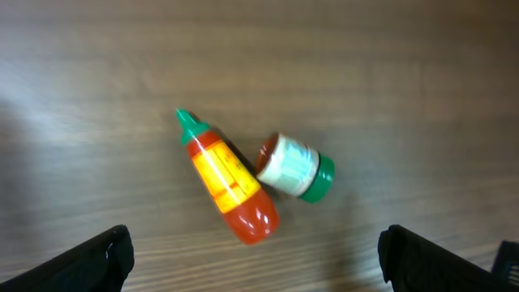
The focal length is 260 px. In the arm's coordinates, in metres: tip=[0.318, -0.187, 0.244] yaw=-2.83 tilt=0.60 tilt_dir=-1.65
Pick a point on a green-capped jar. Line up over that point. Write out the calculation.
Green-capped jar: at (297, 168)
Where the gripper would land: (211, 192)
Error right in the picture ≈ 0.096 m
Error up in the picture ≈ 0.027 m
Picture right, in the arm's axes = (cos(yaw), sin(yaw)) = (cos(-2.83), sin(-2.83)) = (-0.952, -0.307)
Picture up, in the arm's axes = (-sin(yaw), cos(yaw)) = (0.307, -0.952)
Move = error right × picture right + error up × picture up = 0.096 × (-0.952, -0.307) + 0.027 × (0.307, -0.952) = (-0.083, -0.055) m
Goal = tip + move = (0.318, -0.187) + (-0.083, -0.055) = (0.235, -0.242) m
Length of the move = √((-0.083)² + (-0.055)²) = 0.100 m
Lined up before the move (within 0.02 m)? 0.100 ≥ 0.02, so no
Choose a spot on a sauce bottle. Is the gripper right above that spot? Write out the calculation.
Sauce bottle: at (226, 178)
Where the gripper would land: (211, 192)
Error right in the picture ≈ 0.016 m
Error up in the picture ≈ 0.015 m
Picture right, in the arm's axes = (cos(yaw), sin(yaw)) = (cos(-2.83), sin(-2.83)) = (-0.952, -0.307)
Picture up, in the arm's axes = (-sin(yaw), cos(yaw)) = (0.307, -0.952)
Move = error right × picture right + error up × picture up = 0.016 × (-0.952, -0.307) + 0.015 × (0.307, -0.952) = (-0.011, -0.019) m
Goal = tip + move = (0.318, -0.187) + (-0.011, -0.019) = (0.307, -0.206) m
Length of the move = √((-0.011)² + (-0.019)²) = 0.022 m
Lined up (within 0.02 m)? 0.022 ≥ 0.02, so no
